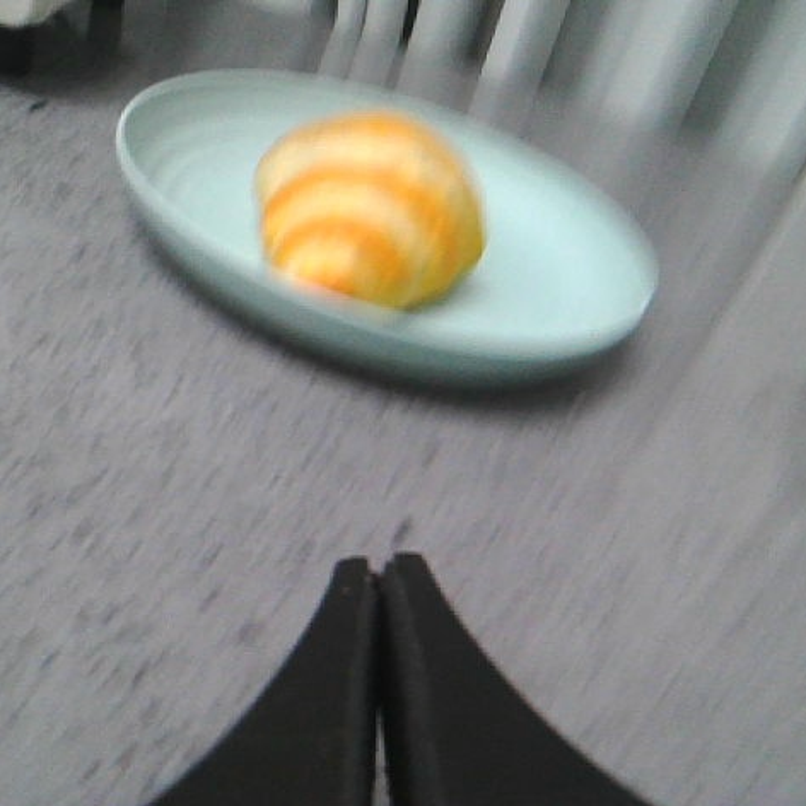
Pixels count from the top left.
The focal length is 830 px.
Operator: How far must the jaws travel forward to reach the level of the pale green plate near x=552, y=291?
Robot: 23.0 centimetres
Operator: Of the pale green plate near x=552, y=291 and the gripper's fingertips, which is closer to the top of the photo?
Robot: the pale green plate near x=552, y=291
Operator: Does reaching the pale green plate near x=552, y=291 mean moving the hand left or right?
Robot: right
